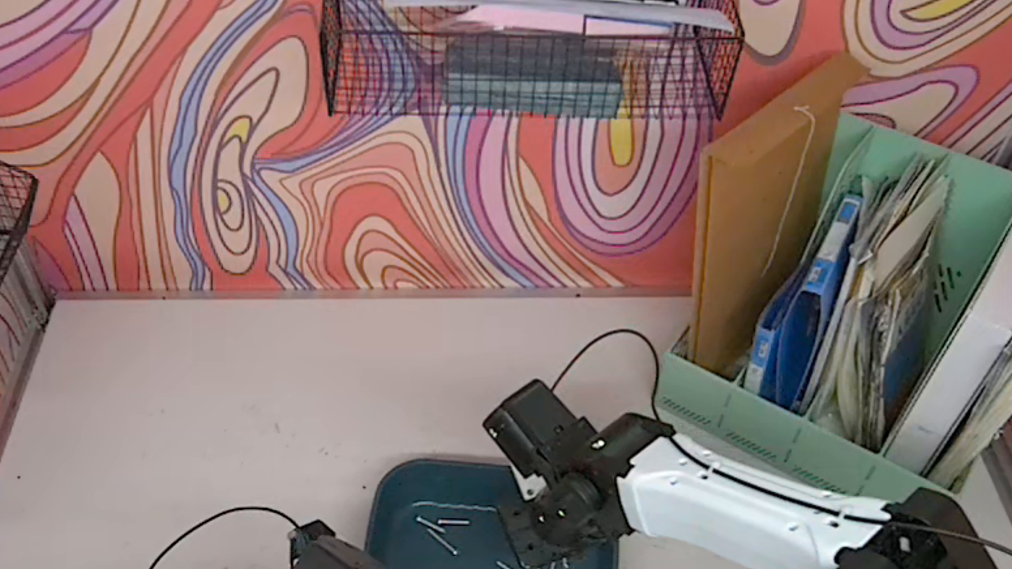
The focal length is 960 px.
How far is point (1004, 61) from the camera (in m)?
1.02
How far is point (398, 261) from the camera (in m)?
1.24
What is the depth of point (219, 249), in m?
1.21
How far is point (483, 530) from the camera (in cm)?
100.9
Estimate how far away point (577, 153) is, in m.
1.12
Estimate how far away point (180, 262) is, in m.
1.23
